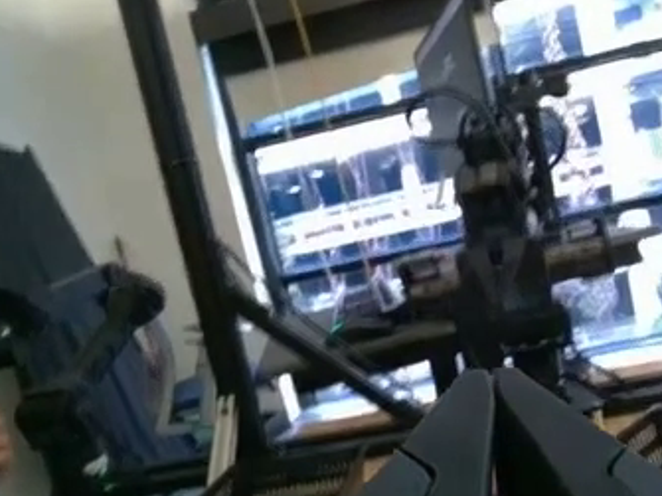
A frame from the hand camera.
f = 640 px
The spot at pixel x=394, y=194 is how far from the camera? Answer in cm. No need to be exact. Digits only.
356
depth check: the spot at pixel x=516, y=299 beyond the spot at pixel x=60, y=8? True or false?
False.
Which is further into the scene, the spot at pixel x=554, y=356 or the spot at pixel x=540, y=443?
spot at pixel x=554, y=356
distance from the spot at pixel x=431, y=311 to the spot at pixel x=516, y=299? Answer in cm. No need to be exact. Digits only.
10
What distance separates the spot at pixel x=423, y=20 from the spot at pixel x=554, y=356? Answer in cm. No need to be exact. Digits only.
300
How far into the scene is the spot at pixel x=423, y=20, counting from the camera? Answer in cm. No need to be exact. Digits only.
338
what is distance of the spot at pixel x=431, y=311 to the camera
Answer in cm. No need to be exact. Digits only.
57
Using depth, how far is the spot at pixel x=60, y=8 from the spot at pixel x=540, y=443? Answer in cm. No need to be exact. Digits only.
405
